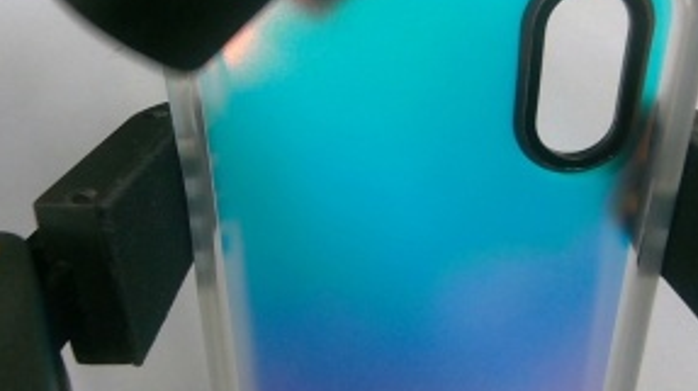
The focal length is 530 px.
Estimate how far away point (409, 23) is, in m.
0.072
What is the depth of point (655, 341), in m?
0.185
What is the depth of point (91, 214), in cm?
6.1
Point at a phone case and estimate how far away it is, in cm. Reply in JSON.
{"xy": [429, 251], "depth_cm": 7.8}
